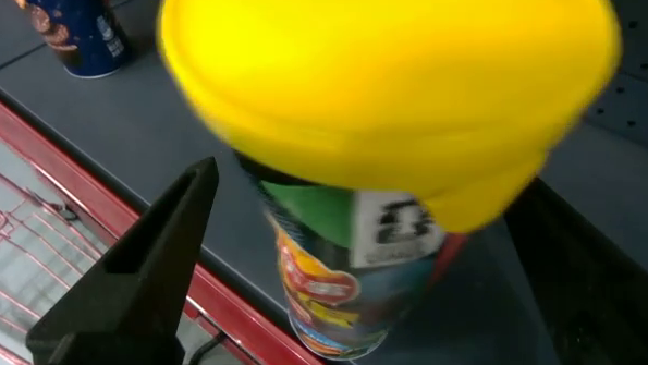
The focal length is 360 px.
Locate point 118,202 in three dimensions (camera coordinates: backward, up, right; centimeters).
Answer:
(-27.7, -1.5, -15.8)

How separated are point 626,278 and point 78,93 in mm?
402

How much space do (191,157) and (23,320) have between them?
4.024 feet

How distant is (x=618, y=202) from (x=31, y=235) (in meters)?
1.548

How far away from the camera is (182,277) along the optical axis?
0.093 metres

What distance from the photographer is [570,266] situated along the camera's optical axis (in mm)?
83

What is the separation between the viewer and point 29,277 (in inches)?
46.26

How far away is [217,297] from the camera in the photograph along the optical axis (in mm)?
244

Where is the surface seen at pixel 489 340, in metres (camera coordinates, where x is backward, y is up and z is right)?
(-0.219, -0.096, 0.101)

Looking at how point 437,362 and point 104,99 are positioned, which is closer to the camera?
point 437,362

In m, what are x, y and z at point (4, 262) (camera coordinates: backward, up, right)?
(-1.205, -0.264, -1.059)

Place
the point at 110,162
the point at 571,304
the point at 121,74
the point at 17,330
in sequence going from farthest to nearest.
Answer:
the point at 17,330 > the point at 121,74 > the point at 110,162 > the point at 571,304

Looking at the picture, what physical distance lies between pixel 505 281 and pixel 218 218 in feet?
0.668

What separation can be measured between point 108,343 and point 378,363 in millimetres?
180

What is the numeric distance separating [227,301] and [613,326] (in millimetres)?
215

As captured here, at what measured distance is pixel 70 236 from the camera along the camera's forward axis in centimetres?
121.1

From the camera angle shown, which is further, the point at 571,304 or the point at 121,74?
the point at 121,74

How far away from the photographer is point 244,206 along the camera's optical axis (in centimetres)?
27.0

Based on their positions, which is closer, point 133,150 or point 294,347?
point 294,347

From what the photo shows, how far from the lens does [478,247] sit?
0.252 meters

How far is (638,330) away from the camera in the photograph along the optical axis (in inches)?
2.56

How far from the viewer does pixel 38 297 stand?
1137 millimetres

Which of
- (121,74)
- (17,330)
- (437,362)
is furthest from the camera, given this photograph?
(17,330)
